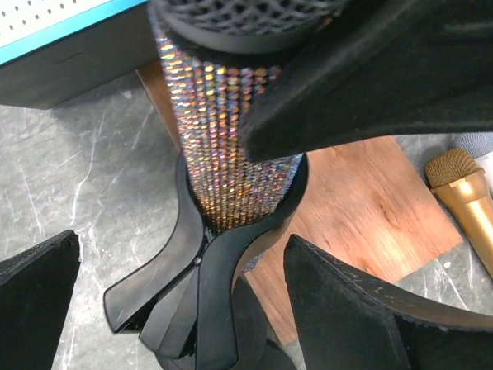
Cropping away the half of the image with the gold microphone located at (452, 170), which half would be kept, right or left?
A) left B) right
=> A) left
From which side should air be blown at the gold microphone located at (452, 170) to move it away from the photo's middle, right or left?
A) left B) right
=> A) left
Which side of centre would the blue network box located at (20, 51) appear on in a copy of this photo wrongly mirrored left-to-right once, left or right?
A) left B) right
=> B) right
